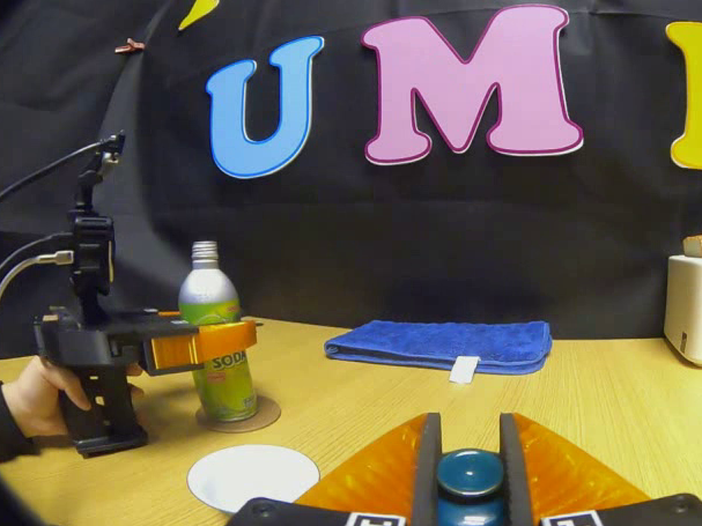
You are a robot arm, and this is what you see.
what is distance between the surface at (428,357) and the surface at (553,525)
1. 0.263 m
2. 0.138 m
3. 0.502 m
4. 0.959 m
3
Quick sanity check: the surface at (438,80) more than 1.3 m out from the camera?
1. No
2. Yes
1
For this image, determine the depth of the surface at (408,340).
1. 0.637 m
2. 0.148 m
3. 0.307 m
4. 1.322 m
1
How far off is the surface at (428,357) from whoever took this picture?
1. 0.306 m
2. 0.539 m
2
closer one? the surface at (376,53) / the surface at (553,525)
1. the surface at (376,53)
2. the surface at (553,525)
2
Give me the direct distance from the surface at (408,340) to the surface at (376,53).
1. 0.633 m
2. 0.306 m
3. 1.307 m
1
